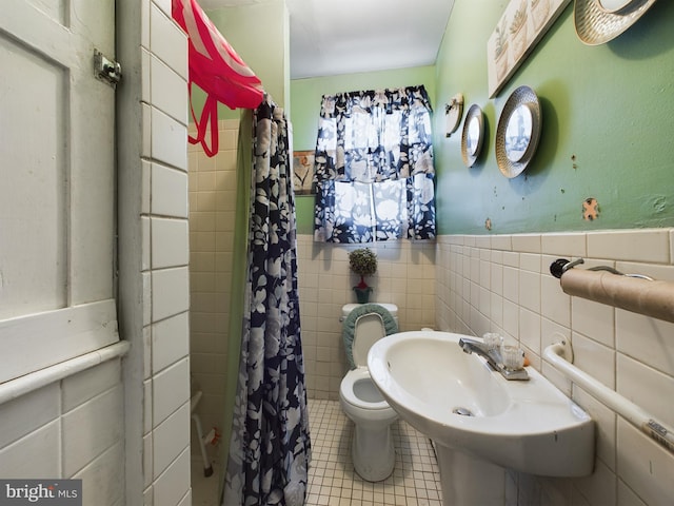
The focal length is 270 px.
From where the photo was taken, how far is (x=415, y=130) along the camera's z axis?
6.40ft

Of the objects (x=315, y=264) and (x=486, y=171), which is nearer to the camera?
(x=486, y=171)

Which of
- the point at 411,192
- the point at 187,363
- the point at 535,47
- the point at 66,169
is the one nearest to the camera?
the point at 66,169

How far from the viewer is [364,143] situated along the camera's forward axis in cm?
202

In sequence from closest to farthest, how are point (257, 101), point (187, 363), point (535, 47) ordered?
1. point (187, 363)
2. point (535, 47)
3. point (257, 101)

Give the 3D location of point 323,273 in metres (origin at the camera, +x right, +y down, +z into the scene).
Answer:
(-0.10, 0.16, 2.09)

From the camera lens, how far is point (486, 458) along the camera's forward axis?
0.58m

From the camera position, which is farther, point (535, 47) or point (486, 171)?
point (486, 171)

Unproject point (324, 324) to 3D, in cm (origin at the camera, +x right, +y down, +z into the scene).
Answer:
(-9, 55, 209)

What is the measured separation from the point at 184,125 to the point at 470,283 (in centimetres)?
128

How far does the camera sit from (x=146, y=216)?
0.50 m

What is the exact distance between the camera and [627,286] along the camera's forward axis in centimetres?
39

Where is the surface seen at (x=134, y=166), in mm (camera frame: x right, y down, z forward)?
(-376, -161, 496)

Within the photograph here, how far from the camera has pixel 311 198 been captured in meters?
2.11

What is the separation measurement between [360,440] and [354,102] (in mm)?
2196

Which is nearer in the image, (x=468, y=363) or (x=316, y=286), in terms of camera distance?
(x=468, y=363)

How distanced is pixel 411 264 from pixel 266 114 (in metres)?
1.40

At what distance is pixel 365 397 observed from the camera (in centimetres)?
157

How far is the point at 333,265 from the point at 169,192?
1571 millimetres

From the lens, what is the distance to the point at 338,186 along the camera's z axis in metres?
2.07

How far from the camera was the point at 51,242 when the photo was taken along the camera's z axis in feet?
1.33

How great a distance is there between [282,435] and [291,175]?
1251 millimetres

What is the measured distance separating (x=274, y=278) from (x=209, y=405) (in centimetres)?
90
